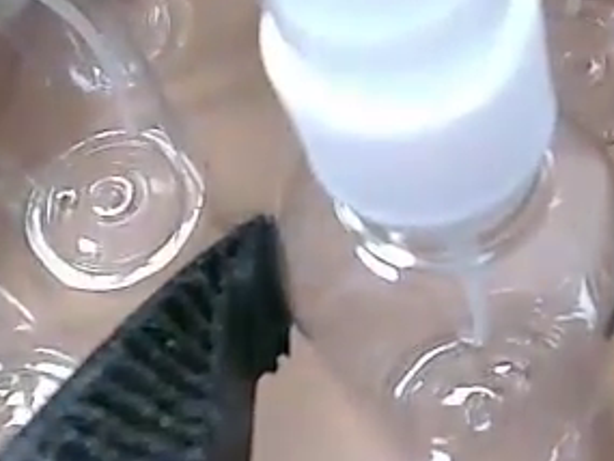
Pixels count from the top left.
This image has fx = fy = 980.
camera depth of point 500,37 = 8.3 cm
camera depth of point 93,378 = 10.7 cm
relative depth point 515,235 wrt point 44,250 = -10.3 cm
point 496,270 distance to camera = 11.2 cm
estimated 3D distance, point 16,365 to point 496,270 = 12.1 cm
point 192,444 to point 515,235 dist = 4.2 cm
